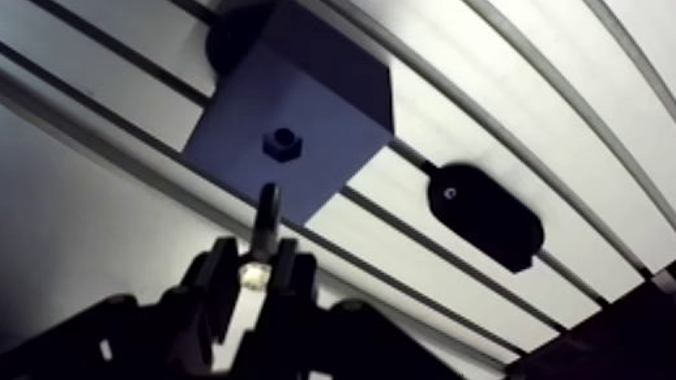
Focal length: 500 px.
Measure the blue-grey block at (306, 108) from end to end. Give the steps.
True size ~ 9.8 cm
Endpoints: (249, 197), (350, 40)
Apparent size = sqrt((350 - 249)**2 + (197 - 40)**2) = 187 px
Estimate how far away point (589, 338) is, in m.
2.163
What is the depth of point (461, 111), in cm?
29.2
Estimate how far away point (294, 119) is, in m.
0.220
